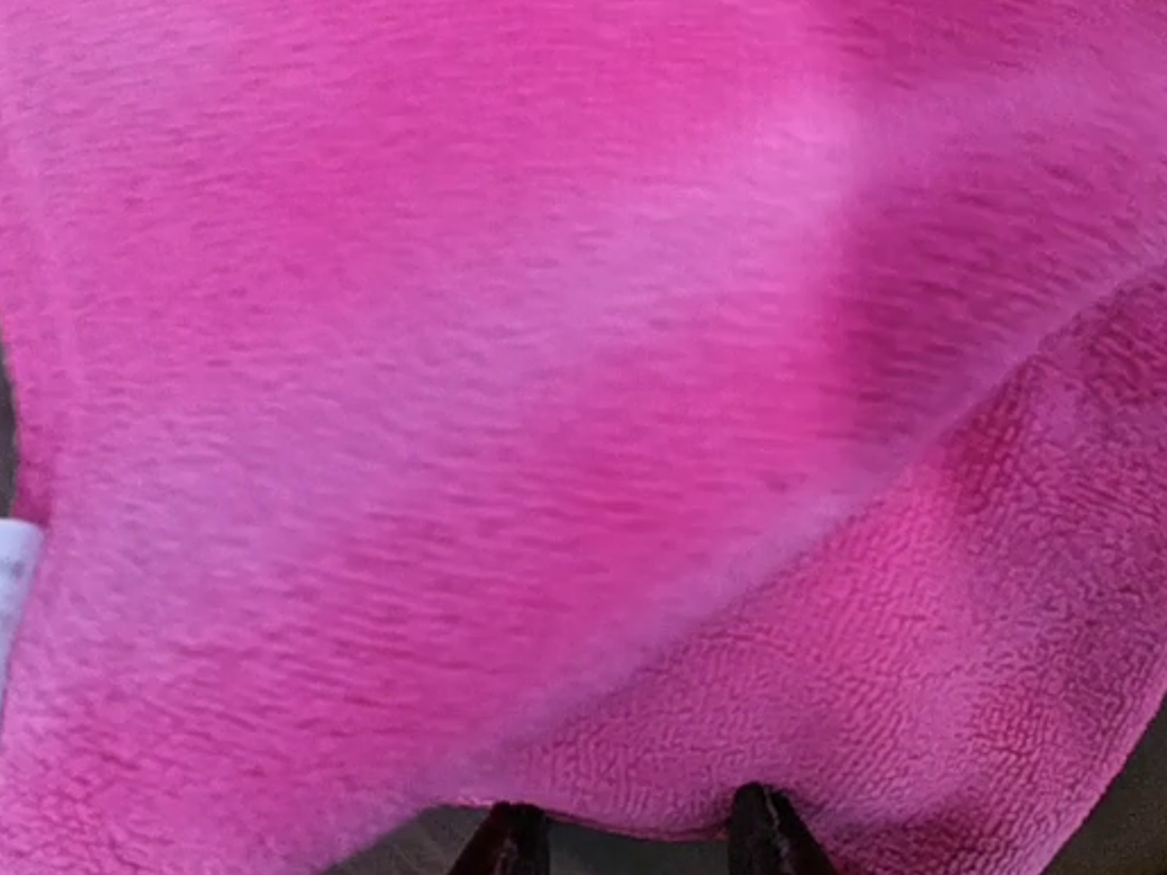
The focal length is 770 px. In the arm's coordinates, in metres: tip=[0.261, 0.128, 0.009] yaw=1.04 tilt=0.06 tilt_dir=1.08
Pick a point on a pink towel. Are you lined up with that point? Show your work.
Pink towel: pixel (635, 345)
Spot straight below the gripper: (642, 831)
Error right in the image ≈ 0.000 m
Error up in the image ≈ 0.066 m
Image right, in the arm's axes = (cos(yaw), sin(yaw)) = (cos(1.04), sin(1.04)) = (0.506, 0.862)
Image up, in the arm's axes = (-sin(yaw), cos(yaw)) = (-0.862, 0.506)
Move = error right · image right + error up · image up = 0.000 · (0.506, 0.862) + 0.066 · (-0.862, 0.506) = (-0.057, 0.033) m
Goal = tip + move = (0.261, 0.128) + (-0.057, 0.033) = (0.204, 0.161) m
Distance to move = √((-0.057)² + 0.033²) = 0.066 m
Lined up (within 0.02 m)? 0.066 ≥ 0.02, so no
